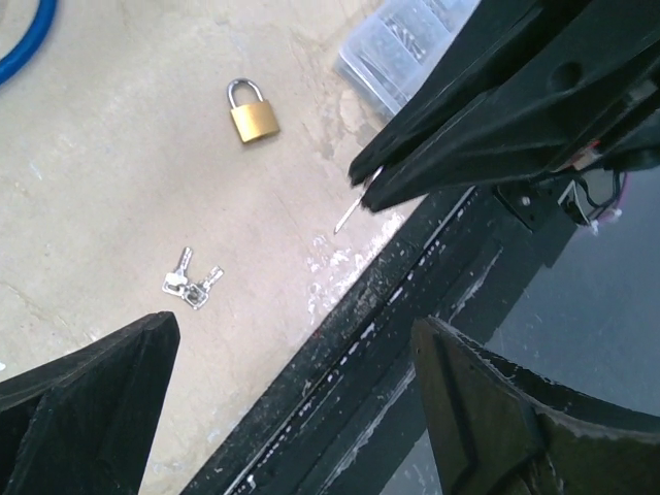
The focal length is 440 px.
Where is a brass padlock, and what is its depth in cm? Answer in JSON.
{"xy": [253, 112], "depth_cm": 39.5}
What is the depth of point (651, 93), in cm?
14.8
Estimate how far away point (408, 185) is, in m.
0.17
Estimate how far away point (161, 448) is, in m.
0.36
